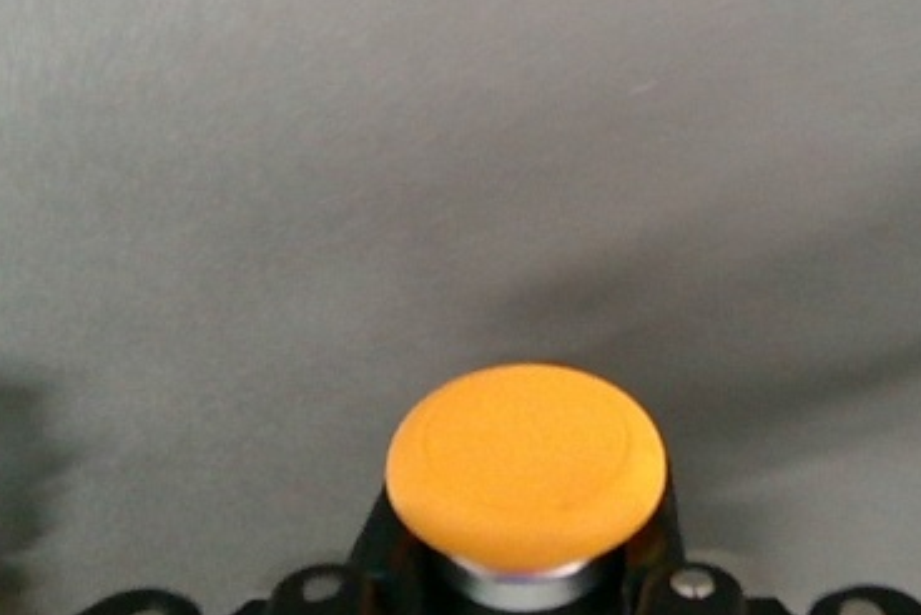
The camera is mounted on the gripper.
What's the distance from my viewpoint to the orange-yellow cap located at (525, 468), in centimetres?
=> 13.6 cm
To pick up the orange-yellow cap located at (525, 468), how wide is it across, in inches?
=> 1.6 in
